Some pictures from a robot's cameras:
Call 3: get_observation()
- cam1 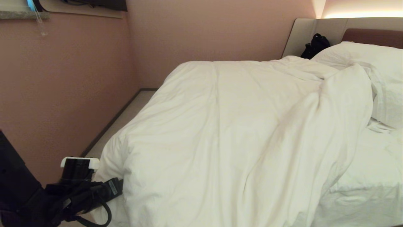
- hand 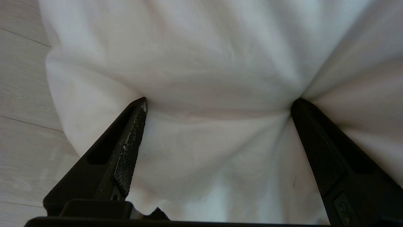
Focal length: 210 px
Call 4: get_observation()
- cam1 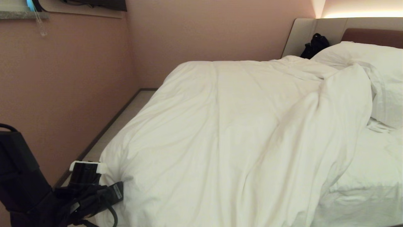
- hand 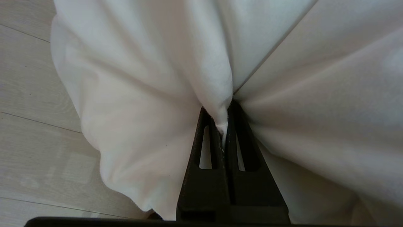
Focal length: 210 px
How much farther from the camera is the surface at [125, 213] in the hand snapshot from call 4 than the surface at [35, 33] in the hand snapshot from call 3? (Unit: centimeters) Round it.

11 cm

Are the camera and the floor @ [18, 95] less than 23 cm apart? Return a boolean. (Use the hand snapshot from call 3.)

false

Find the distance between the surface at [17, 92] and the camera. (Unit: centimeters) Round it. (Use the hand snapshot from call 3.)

approx. 48 cm

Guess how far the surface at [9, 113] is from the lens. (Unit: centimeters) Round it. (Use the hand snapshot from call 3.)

approx. 49 cm

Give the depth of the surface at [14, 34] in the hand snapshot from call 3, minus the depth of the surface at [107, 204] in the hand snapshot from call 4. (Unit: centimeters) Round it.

-11 cm

